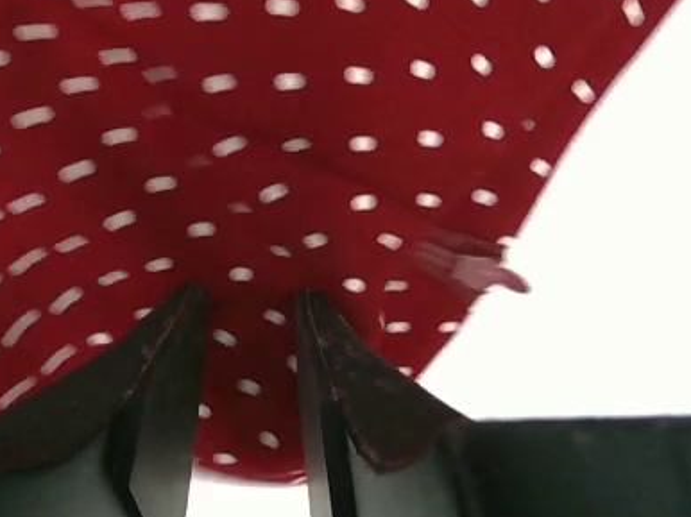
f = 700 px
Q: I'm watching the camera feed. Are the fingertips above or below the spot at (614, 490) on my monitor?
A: above
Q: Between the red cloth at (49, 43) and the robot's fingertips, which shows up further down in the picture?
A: the robot's fingertips
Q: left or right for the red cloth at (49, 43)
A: left
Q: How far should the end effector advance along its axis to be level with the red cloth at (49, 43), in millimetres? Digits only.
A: 28
